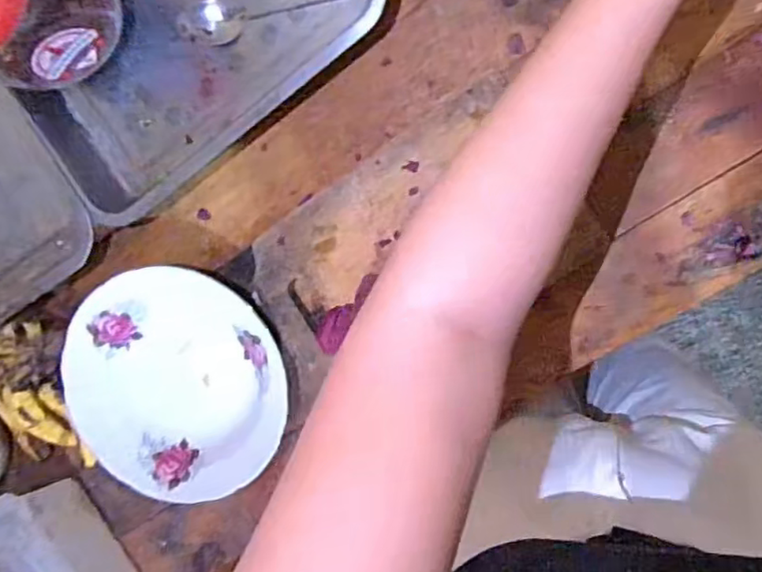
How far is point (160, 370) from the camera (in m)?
0.551
